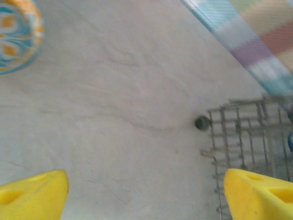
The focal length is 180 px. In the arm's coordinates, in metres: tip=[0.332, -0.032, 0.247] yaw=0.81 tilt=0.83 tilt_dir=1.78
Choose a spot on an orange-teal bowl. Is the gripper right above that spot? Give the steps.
Orange-teal bowl: at (16, 34)
Spot straight below the gripper: (69, 158)
Offset right in the image ~ -0.086 m
Offset up in the image ~ 0.168 m
Image right, in the arm's axes = (cos(yaw), sin(yaw)) = (cos(0.81), sin(0.81)) = (0.689, 0.724)
Image up, in the arm's axes = (-sin(yaw), cos(yaw)) = (-0.724, 0.689)
Move = offset right * image right + offset up * image up = -0.086 * (0.689, 0.724) + 0.168 * (-0.724, 0.689) = (-0.181, 0.053) m
New position = tip + move = (0.332, -0.032) + (-0.181, 0.053) = (0.151, 0.021) m
Length of the move = sqrt((-0.181)**2 + 0.053**2) = 0.189 m
Lined up (within 0.02 m)? 0.189 >= 0.02, so no
